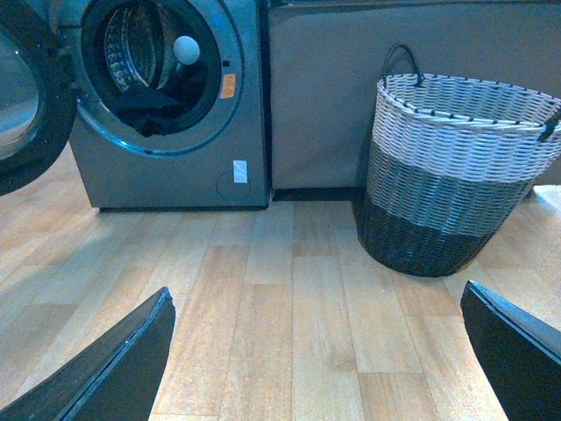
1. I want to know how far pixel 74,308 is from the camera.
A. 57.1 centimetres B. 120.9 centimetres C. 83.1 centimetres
C
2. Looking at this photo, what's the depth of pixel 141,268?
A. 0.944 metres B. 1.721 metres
A
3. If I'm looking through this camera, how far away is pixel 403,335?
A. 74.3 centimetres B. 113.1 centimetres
A
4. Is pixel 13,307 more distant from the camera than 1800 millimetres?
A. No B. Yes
A
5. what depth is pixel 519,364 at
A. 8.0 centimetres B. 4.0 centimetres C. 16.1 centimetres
A
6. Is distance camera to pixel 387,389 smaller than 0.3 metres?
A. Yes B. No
B
